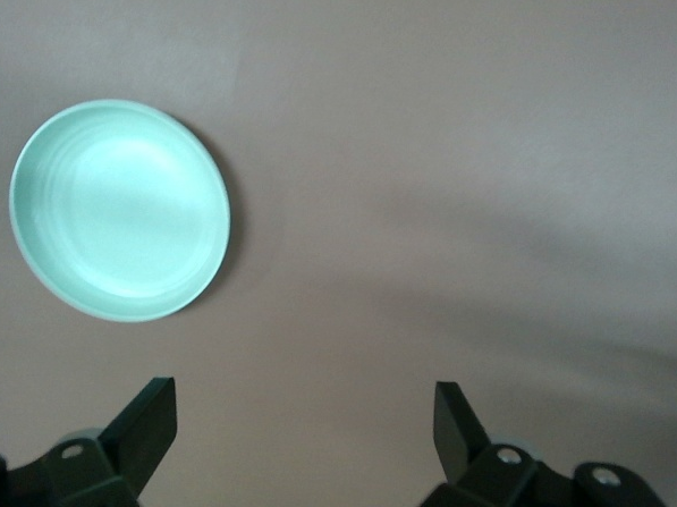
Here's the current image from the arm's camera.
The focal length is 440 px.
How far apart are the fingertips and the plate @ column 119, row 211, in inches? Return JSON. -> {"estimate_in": 12.9}
